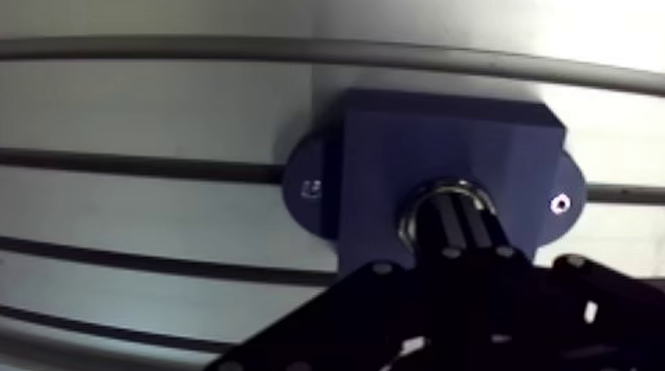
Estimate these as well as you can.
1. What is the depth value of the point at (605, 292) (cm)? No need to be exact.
roughly 12 cm
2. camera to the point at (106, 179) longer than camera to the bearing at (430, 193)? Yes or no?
yes
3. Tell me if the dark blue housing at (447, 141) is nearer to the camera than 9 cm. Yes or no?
no
